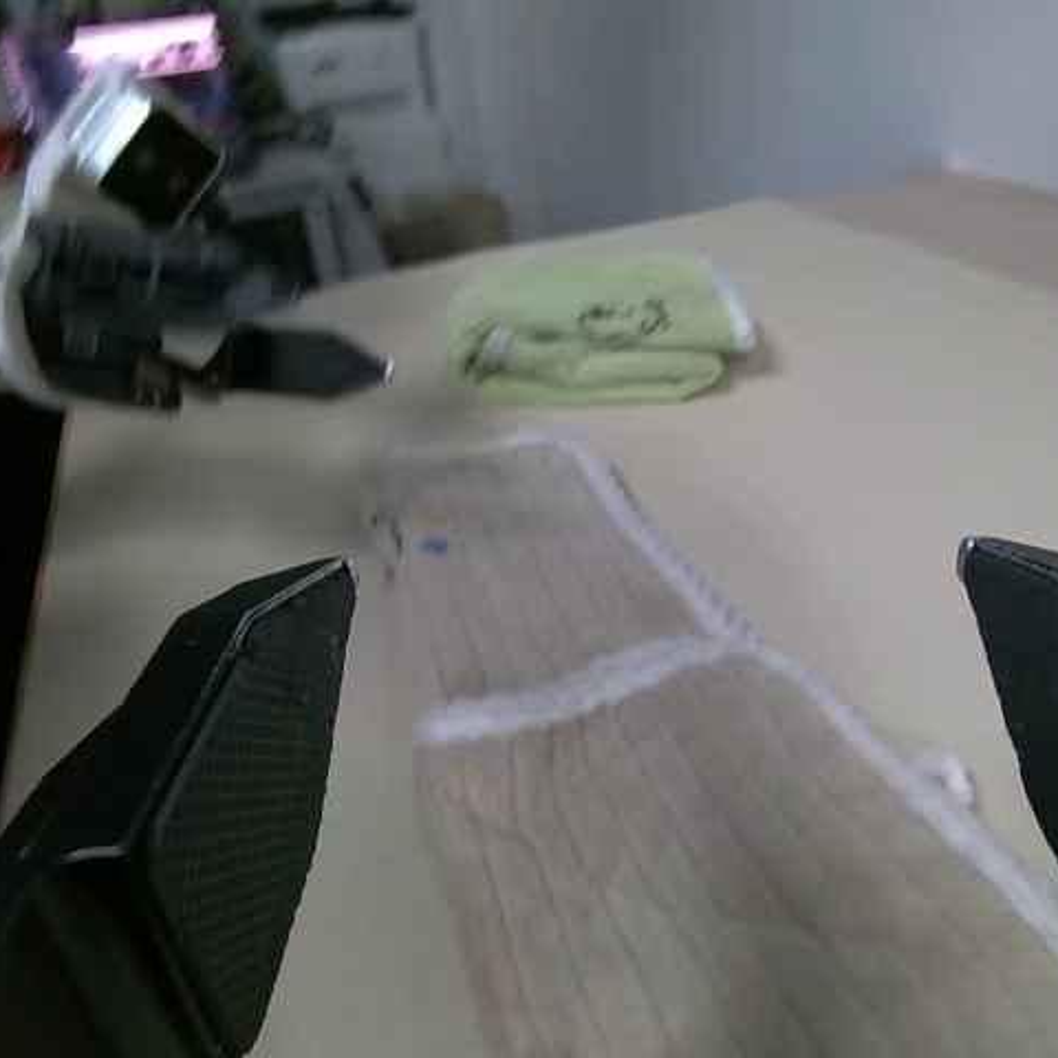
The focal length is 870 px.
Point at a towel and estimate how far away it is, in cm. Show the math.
Pixel: (576, 329)
Edge pixels: (450, 333), (752, 324)
Size in pixels = √((752 - 450)² + (333 - 324)²) = 302 px
True size ≈ 16.2 cm
Distance = focal length × true size / size in pixels = 870 × 16.2 / 302 = 46.7 cm
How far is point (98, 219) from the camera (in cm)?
28.9
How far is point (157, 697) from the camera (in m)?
0.066
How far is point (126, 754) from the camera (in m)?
0.061
